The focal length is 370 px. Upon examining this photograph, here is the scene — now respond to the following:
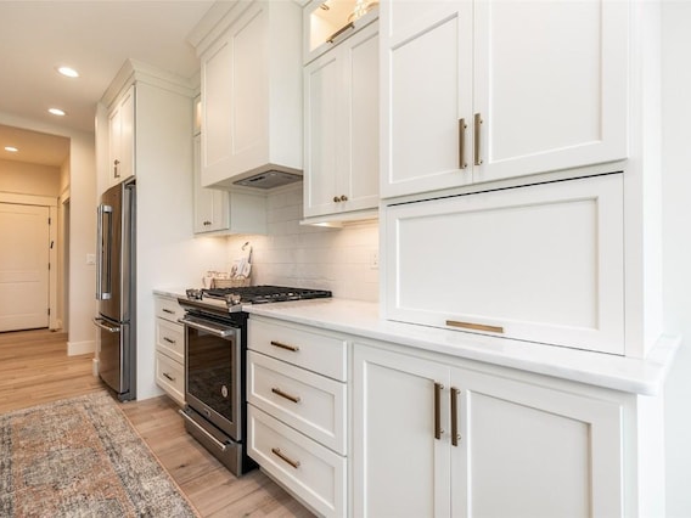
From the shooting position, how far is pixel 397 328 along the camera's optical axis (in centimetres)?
132

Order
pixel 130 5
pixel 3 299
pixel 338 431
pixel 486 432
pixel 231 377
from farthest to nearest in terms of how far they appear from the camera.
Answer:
pixel 3 299 > pixel 130 5 > pixel 231 377 > pixel 338 431 > pixel 486 432

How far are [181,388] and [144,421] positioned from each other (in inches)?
13.5

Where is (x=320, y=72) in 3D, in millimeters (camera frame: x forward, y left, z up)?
(2143, 140, 1069)

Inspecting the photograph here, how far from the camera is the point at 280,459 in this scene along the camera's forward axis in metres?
1.75

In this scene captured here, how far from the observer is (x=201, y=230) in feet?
11.0

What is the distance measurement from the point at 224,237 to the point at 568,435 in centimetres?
337

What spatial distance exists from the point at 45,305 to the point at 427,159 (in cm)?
739

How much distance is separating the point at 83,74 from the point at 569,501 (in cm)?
433

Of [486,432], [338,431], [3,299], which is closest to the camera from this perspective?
[486,432]

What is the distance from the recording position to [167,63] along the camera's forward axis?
3147mm

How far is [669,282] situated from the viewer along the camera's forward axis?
1.22 metres

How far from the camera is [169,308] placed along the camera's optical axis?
2.98 meters

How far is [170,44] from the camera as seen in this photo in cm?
286

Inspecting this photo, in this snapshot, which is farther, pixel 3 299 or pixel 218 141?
pixel 3 299

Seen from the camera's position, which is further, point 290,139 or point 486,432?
point 290,139

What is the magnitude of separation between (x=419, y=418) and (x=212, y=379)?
4.75 feet

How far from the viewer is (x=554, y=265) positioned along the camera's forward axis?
1044 mm

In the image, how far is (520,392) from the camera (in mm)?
951

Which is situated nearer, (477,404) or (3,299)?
(477,404)

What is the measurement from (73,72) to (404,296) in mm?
3608

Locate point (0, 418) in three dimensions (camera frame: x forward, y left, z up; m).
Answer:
(2.77, 2.49, -1.16)

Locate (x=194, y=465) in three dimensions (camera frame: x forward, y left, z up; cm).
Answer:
(212, 85, -116)
